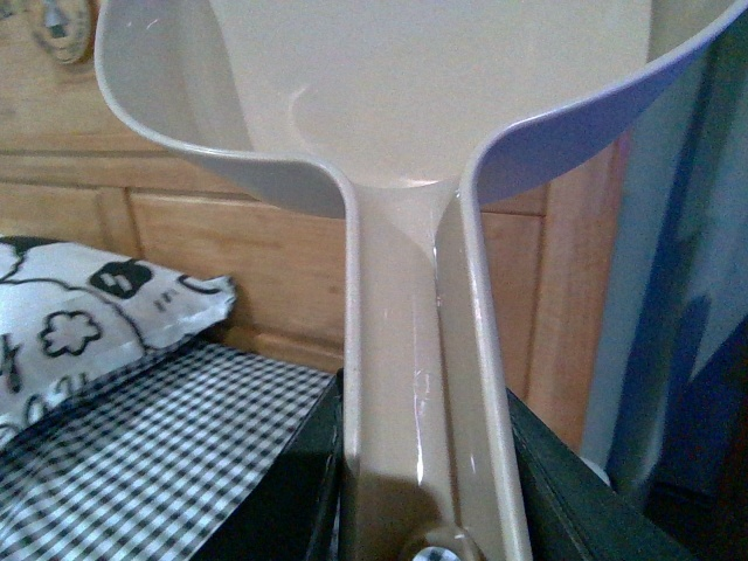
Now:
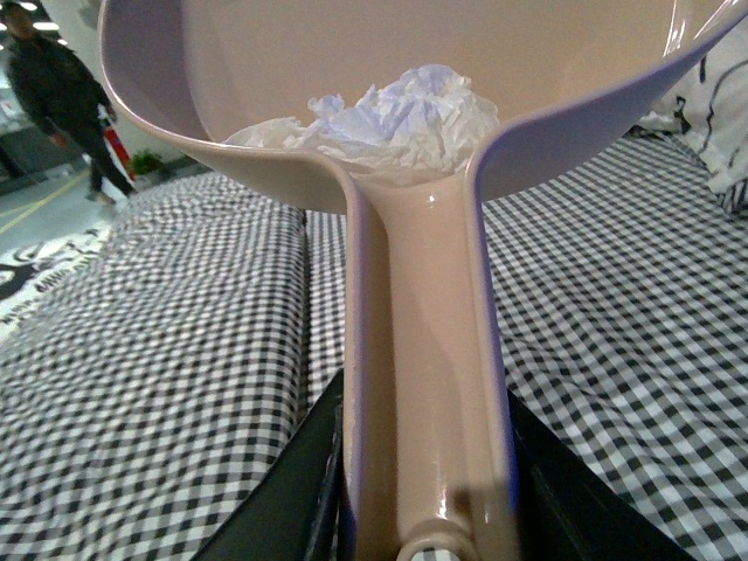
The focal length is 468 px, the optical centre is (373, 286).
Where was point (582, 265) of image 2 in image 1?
hidden
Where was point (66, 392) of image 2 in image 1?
out of view
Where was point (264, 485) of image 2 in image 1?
on the gripper
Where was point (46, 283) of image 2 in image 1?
out of view
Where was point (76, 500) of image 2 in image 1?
out of view
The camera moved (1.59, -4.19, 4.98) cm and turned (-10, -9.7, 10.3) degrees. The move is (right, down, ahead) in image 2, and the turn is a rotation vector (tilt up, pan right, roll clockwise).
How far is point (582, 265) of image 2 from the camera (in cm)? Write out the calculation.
Match in image 1: hidden, so can't triangulate
Depth by eye ≈ 66.0 cm
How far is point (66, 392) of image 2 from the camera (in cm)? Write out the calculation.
Match in image 1: out of view, so can't triangulate
Depth by eye ≈ 55.9 cm
